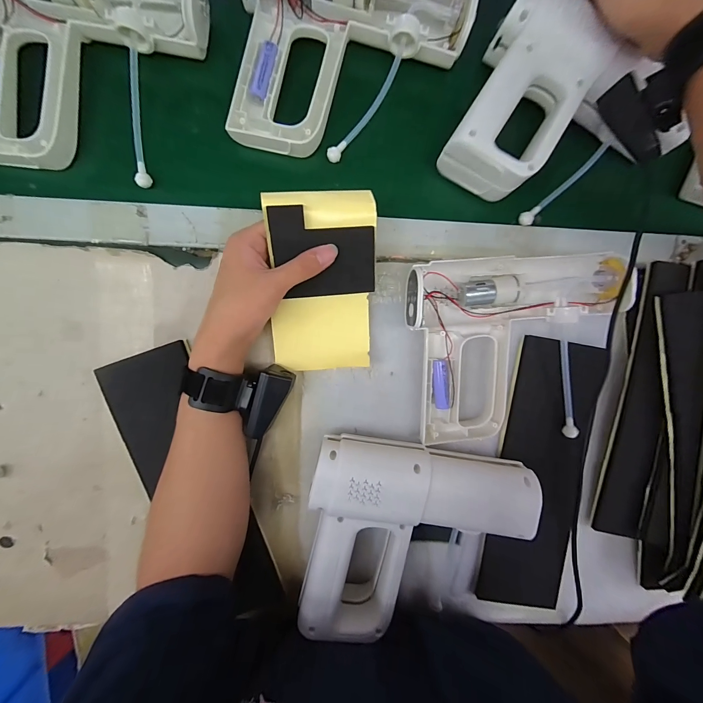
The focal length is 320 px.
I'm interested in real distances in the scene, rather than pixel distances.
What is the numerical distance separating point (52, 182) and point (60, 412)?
9.34 inches

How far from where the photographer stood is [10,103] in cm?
29.6

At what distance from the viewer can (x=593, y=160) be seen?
332 mm

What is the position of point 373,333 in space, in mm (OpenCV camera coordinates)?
(25, -20, 349)

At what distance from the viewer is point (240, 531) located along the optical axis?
0.31 metres

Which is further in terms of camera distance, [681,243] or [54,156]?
[681,243]

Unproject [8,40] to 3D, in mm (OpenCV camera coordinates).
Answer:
(-307, -279, 285)

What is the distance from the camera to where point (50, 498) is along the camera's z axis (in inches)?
13.16

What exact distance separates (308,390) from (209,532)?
0.515ft

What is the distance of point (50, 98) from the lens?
289 mm

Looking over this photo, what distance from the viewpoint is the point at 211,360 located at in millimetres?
273

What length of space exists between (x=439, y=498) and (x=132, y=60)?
1.612 ft

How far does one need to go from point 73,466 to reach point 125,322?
0.16m

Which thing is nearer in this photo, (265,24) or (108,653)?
(108,653)

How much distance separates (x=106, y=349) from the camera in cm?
33.0

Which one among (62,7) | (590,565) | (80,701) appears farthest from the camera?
(590,565)

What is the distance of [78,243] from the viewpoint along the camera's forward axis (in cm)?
31.5

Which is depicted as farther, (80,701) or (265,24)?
(265,24)

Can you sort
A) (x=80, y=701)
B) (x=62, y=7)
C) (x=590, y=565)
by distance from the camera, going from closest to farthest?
(x=80, y=701), (x=62, y=7), (x=590, y=565)

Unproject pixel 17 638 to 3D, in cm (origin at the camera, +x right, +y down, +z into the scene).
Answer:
(-57.7, 49.6, 55.0)

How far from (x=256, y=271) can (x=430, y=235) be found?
0.633ft

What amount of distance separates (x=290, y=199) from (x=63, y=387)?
0.31m

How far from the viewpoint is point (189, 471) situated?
0.28 meters
